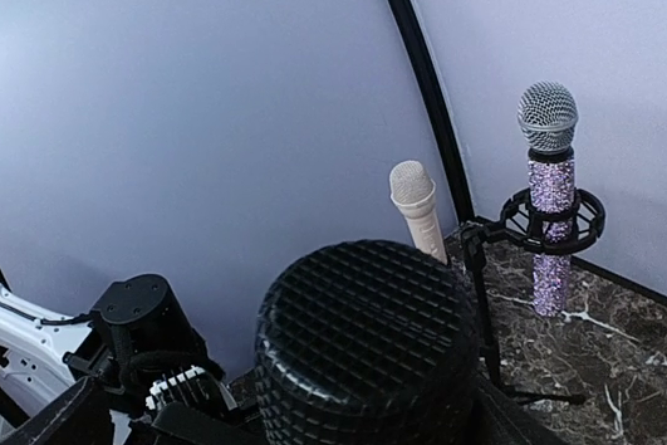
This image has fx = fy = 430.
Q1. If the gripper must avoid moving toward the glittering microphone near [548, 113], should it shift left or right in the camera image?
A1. Left.

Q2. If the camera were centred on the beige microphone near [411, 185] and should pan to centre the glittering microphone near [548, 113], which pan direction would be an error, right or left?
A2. Left.

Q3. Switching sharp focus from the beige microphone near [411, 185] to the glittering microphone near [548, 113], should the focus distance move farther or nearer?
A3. Nearer.

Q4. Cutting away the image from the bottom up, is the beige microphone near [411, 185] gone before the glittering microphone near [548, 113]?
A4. Yes.

